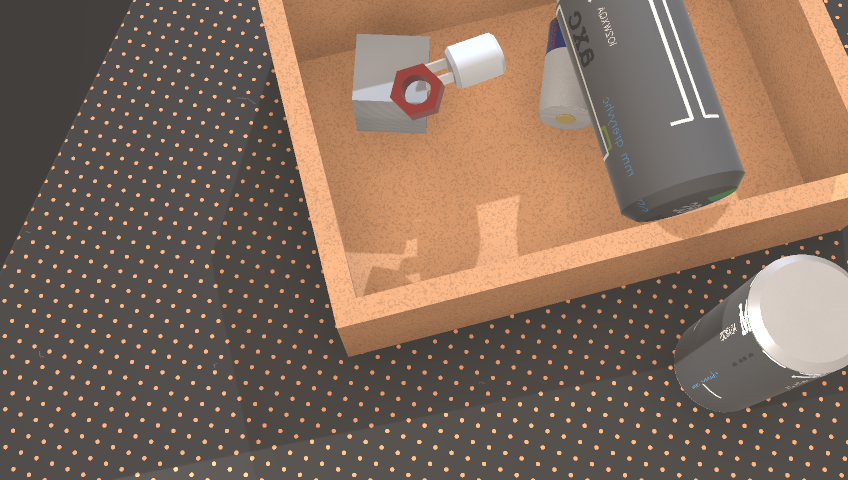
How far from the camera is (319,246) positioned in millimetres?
474

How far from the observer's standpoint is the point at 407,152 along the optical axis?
0.57m

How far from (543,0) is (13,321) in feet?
1.22

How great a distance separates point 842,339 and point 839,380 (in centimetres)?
14.5

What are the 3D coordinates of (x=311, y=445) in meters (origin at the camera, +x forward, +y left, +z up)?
(0.518, 0.062, -0.113)

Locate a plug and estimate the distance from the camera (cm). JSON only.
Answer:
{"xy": [470, 62], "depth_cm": 51.8}

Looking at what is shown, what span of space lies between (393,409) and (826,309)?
233mm

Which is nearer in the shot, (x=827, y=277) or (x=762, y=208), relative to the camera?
(x=827, y=277)

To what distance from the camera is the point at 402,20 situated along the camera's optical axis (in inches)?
22.47

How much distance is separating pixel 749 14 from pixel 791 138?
8.1cm

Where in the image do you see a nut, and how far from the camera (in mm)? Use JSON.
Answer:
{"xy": [410, 78], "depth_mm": 515}

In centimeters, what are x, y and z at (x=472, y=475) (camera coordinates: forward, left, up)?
(51.3, -2.6, -12.8)

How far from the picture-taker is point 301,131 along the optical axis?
0.49m

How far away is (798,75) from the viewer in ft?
1.76

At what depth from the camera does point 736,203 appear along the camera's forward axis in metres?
0.48

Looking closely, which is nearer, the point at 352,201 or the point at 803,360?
the point at 803,360

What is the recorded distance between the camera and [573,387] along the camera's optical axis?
0.53m

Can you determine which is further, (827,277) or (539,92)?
(539,92)

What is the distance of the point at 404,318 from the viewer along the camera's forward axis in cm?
47.9
